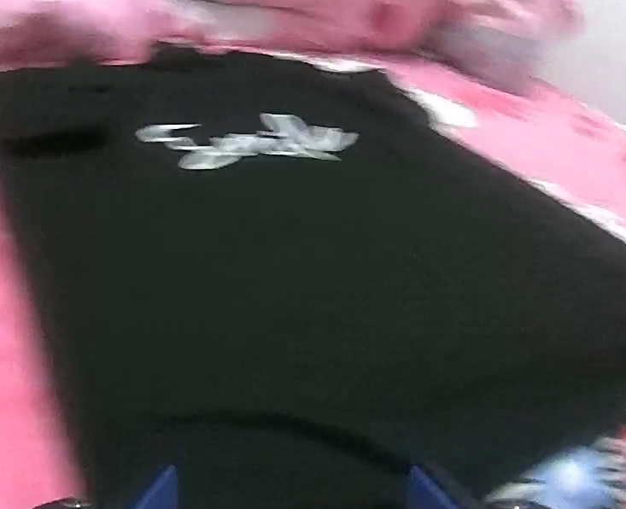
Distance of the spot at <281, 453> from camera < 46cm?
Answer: Yes
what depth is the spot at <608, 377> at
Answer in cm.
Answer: Maybe 28cm.
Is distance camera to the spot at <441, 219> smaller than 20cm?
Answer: No
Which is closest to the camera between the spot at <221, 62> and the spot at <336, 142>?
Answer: The spot at <336, 142> is closest.
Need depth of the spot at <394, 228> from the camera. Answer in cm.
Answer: Somewhere near 35cm.
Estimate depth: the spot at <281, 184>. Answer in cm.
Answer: About 37cm from the camera.
